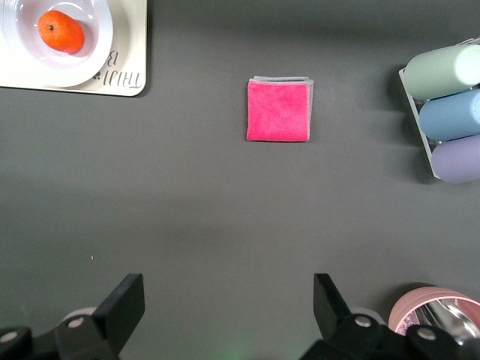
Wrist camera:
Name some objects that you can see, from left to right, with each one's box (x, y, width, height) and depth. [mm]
1. white plate: [0, 0, 113, 87], 566 mm
2. white tray: [0, 0, 147, 97], 579 mm
3. pink cloth: [247, 76, 67, 66], 556 mm
4. pink bowl: [388, 286, 92, 49], 541 mm
5. white tray: [399, 38, 81, 141], 550 mm

